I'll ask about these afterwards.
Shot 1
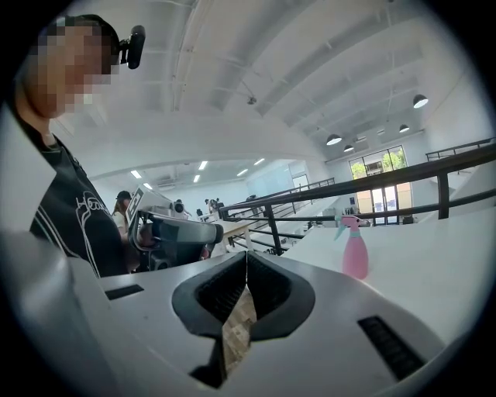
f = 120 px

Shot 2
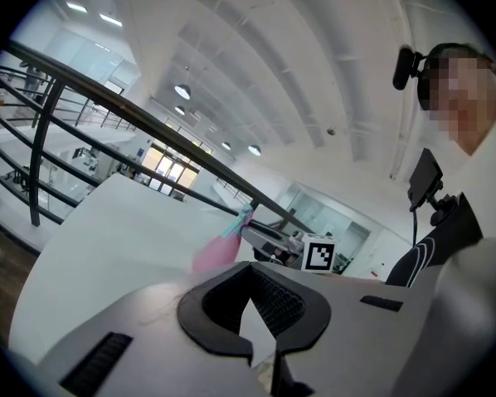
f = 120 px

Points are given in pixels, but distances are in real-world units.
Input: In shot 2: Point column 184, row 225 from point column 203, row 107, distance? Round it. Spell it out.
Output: seven hundred fifty-one centimetres
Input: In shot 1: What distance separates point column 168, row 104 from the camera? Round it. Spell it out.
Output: one hundred ninety-five centimetres
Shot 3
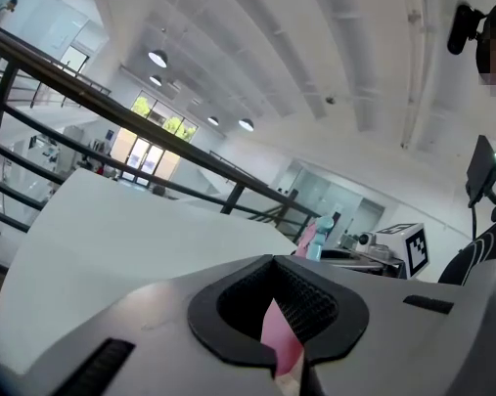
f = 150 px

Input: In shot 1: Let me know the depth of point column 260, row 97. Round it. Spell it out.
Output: three hundred centimetres
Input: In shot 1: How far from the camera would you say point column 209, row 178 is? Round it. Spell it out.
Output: six hundred eighty-five centimetres
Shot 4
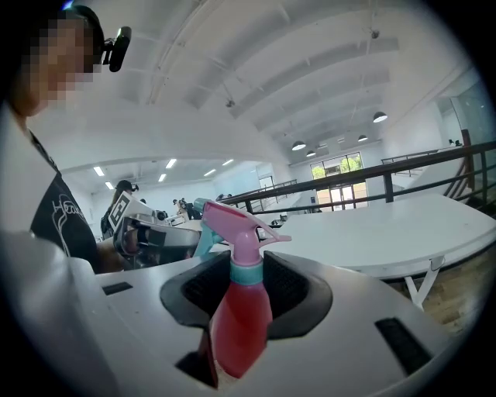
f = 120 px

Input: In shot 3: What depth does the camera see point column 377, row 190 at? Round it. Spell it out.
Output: two hundred eighty centimetres
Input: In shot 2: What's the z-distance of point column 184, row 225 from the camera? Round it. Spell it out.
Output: forty-five centimetres
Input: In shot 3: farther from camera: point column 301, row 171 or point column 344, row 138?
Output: point column 301, row 171
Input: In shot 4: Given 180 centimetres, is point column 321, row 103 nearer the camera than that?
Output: no
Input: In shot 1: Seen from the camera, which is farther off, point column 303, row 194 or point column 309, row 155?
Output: point column 309, row 155
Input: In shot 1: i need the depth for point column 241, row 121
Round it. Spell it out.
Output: three hundred thirty-two centimetres
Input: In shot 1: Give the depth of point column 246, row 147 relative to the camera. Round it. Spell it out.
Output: three hundred forty-one centimetres
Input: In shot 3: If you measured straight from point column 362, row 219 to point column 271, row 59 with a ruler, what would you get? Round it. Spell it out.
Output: six hundred five centimetres
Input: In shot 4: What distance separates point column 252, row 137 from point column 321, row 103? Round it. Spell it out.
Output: three hundred twenty-four centimetres
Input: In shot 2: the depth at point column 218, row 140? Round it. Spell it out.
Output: seven hundred eight centimetres
